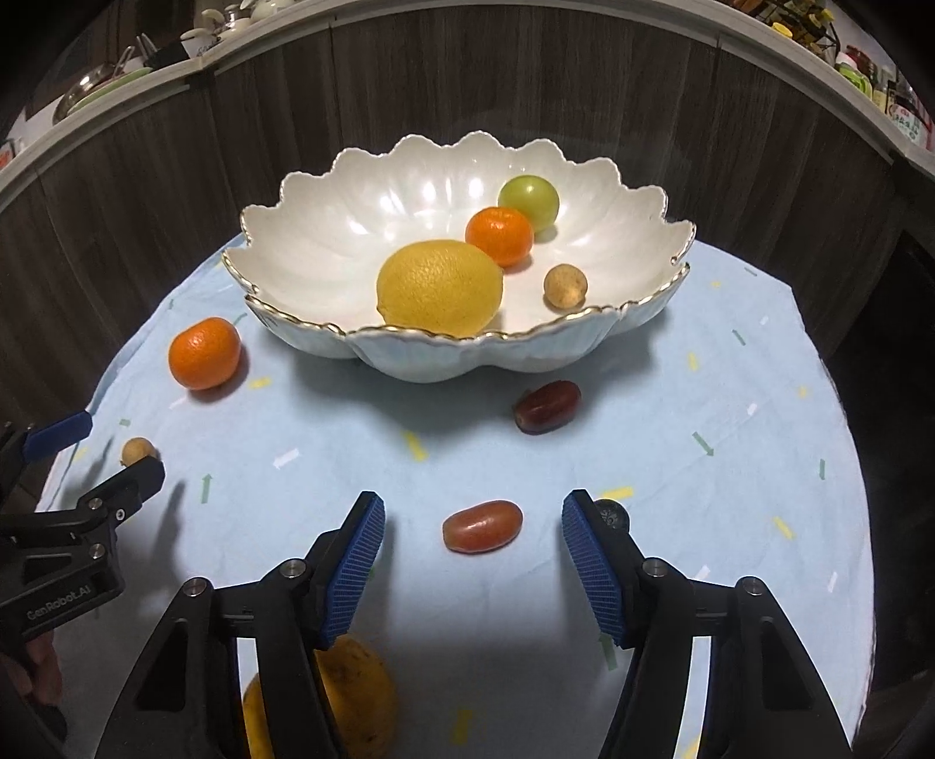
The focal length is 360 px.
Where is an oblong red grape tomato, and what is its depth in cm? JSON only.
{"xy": [482, 526], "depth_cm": 12.6}
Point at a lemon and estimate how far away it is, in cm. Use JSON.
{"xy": [439, 288], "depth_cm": 14.7}
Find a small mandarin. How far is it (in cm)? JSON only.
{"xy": [499, 235], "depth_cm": 20.8}
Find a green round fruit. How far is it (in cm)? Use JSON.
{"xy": [529, 202], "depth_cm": 23.0}
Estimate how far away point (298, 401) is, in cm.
17.1
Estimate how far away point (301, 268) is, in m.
0.209
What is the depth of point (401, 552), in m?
0.130
